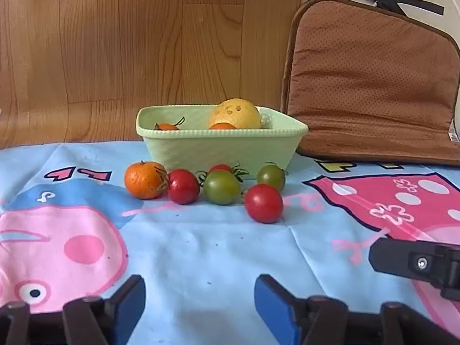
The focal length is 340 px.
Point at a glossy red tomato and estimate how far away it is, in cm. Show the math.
Pixel: (264, 203)
Edges: (264, 183), (264, 223)
Span in pixels = 223 − 183 = 40 px
Actual span ≈ 3.0 cm
Distance from the camera = focal length × actual span ÷ span in pixels = 340 × 3.0 ÷ 40 = 25.5 cm
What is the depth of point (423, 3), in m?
0.446
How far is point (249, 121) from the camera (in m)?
0.400
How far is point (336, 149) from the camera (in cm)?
42.0
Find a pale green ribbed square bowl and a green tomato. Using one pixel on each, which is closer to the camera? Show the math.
Pale green ribbed square bowl: pixel (195, 147), depth ≈ 30.7 cm
Green tomato: pixel (220, 186), depth ≈ 27.9 cm
Depths: 27.9 < 30.7
Closer to the camera: green tomato
